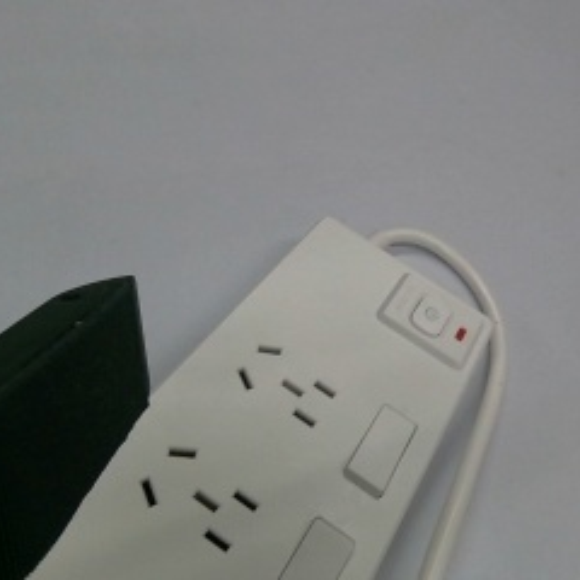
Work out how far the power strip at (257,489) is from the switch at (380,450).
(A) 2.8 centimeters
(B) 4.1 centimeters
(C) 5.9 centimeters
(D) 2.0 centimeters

(B)

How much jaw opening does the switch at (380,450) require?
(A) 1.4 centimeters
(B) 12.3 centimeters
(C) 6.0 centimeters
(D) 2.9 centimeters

(A)

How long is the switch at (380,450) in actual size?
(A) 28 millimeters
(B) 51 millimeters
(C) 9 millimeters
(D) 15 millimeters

(A)

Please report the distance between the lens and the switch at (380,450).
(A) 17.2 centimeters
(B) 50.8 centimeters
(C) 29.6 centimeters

(A)

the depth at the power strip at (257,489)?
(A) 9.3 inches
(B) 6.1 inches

(B)

